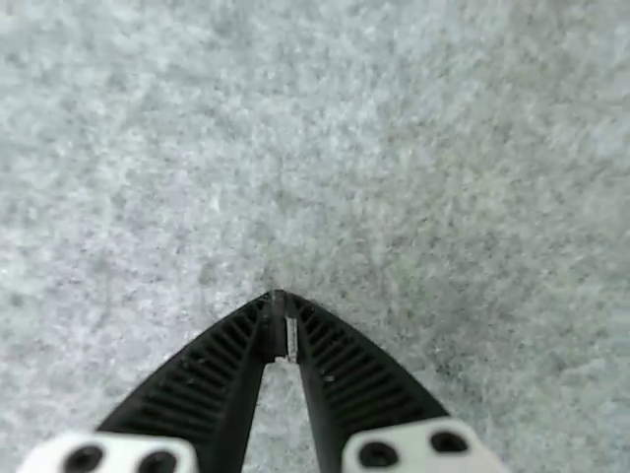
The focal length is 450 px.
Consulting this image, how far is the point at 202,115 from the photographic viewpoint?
0.353 feet

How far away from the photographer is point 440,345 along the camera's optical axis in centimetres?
12.4

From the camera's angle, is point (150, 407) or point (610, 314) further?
point (610, 314)

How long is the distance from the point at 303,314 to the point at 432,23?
7.6 centimetres

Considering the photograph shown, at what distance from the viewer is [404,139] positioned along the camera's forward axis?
0.364 ft

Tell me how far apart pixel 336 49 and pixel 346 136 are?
0.020m

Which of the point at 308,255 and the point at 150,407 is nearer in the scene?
the point at 150,407

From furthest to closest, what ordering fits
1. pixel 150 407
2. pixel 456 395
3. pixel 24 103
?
pixel 456 395
pixel 24 103
pixel 150 407

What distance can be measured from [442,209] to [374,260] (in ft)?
0.071

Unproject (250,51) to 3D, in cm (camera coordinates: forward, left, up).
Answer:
(10.5, 1.3, 4.2)

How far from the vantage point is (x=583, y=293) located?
0.122m

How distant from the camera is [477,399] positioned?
128mm

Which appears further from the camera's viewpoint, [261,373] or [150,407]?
[261,373]

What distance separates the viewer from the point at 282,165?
0.111m

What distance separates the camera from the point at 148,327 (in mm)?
119

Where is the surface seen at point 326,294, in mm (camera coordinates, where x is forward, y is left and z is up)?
(119, -6, -17)

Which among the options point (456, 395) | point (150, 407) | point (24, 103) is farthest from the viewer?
point (456, 395)

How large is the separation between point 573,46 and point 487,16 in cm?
2.2

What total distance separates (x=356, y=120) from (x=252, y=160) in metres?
0.027

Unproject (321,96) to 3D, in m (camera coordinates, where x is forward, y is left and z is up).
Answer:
(0.108, -0.004, 0.033)

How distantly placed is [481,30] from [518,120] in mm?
23

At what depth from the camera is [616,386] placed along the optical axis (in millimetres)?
129

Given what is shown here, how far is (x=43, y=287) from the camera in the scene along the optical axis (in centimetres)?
11.5
